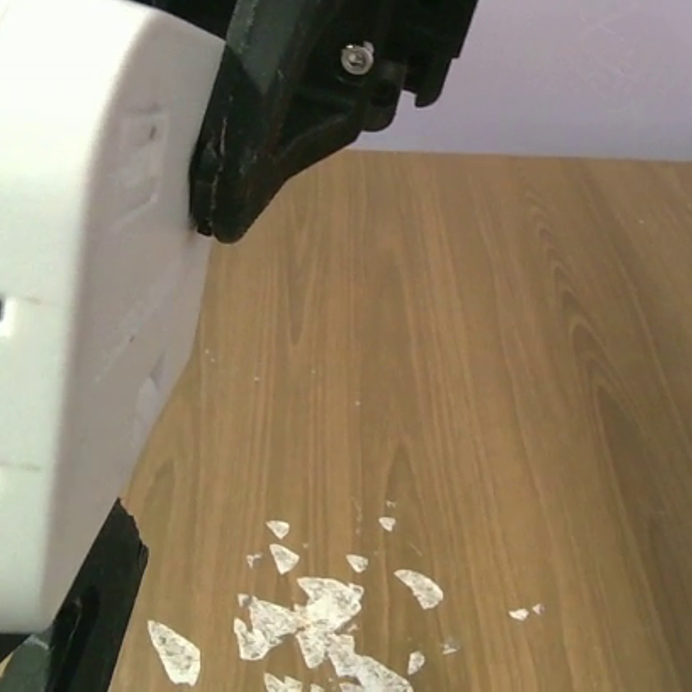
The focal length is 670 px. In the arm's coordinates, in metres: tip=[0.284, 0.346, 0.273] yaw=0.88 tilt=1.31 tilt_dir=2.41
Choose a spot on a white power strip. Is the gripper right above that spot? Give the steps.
White power strip: at (55, 97)
Going straight down, the gripper lands: below the picture
Error right in the picture ≈ -0.036 m
Error up in the picture ≈ -0.008 m (measured in the arm's xy plane; from this camera angle, the point appears above the landing spot)
Picture right, in the arm's axes = (cos(yaw), sin(yaw)) = (cos(0.88), sin(0.88)) = (0.637, 0.771)
Picture up, in the arm's axes = (-sin(yaw), cos(yaw)) = (-0.771, 0.637)
Move = error right × picture right + error up × picture up = -0.036 × (0.637, 0.771) + (-0.008) × (-0.771, 0.637) = (-0.017, -0.033) m
Goal = tip + move = (0.284, 0.346) + (-0.017, -0.033) = (0.267, 0.313) m
Length of the move = √((-0.017)² + (-0.033)²) = 0.037 m
Lined up (within 0.02 m)? 0.037 ≥ 0.02, so no
